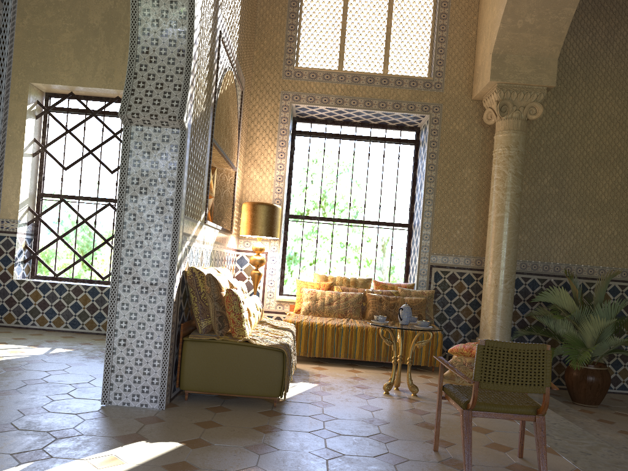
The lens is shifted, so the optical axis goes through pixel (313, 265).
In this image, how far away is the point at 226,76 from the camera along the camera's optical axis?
8.22 m

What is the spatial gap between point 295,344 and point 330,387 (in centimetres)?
80

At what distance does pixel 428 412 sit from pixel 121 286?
398 centimetres

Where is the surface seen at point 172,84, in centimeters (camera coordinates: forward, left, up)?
(594, 155, 198)

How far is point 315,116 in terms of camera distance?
11806 mm

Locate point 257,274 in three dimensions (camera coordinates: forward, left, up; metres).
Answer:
(10.10, 1.06, -0.16)

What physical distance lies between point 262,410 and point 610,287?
8.23 metres

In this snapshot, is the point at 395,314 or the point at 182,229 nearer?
the point at 182,229

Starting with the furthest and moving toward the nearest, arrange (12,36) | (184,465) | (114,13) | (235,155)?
(114,13), (235,155), (184,465), (12,36)

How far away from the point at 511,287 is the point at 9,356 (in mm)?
8563

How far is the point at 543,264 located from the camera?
36.1 feet

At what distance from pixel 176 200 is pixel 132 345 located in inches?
65.8

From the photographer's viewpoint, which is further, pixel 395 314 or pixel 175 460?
pixel 395 314

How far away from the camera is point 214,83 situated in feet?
24.3

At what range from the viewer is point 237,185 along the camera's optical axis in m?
10.2

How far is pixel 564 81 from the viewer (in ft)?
36.2

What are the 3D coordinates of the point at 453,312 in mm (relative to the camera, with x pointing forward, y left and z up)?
(11001, -2827, -945)

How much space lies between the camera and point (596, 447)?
589 cm

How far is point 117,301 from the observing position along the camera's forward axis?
19.6 ft

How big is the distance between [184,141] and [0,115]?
3.51 m

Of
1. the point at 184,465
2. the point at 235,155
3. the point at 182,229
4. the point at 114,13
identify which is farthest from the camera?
the point at 114,13

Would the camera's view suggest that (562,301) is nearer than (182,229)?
No

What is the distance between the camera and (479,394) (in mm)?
5017
